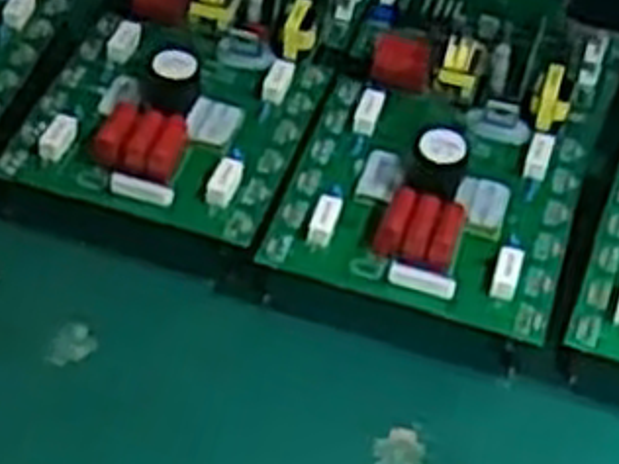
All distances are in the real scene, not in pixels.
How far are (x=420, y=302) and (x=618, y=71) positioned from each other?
21.1 cm

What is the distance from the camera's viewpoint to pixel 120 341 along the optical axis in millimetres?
600

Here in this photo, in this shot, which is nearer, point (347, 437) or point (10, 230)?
point (347, 437)

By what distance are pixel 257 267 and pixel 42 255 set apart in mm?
98

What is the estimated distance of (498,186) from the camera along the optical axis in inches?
25.22

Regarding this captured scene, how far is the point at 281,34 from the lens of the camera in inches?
27.29

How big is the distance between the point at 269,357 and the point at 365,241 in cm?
6.6

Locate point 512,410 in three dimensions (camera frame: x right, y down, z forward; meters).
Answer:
(0.084, 0.074, 0.593)

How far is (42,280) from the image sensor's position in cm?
62.1

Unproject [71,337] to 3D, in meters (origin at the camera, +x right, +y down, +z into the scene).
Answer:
(-0.102, 0.046, 0.598)

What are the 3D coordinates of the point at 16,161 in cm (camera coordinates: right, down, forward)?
(-13.3, -3.2, 62.8)

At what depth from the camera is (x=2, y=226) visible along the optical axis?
640mm

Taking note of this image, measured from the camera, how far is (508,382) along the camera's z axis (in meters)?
0.602

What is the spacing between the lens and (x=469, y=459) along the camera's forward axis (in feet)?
1.885

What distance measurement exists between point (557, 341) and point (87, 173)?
8.57 inches

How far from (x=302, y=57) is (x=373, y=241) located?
12.7 centimetres

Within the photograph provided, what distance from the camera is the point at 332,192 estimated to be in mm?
630

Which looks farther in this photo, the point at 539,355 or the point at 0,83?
the point at 0,83

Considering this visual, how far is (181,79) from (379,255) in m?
0.123

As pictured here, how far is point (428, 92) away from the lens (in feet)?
2.209

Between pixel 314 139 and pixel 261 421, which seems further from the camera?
pixel 314 139
